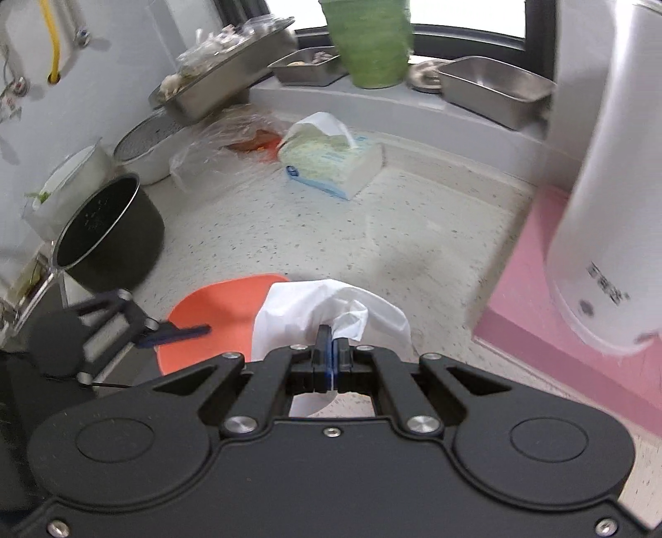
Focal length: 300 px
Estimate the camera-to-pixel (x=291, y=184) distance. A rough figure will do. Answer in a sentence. The camera is separated from pixel (x=291, y=184) by 48 cm.
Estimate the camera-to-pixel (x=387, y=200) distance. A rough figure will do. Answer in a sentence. The camera is separated from pixel (x=387, y=200) by 41 cm.
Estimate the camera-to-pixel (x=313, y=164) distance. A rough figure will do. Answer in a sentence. The camera is separated from pixel (x=313, y=164) by 42 cm.
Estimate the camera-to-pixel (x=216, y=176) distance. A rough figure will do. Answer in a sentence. The camera is separated from pixel (x=216, y=176) by 51 cm.
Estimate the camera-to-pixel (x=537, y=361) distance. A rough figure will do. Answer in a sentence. The camera is separated from pixel (x=537, y=361) by 21 cm.
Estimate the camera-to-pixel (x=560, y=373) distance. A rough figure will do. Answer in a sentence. The camera is separated from pixel (x=560, y=373) by 19 cm.
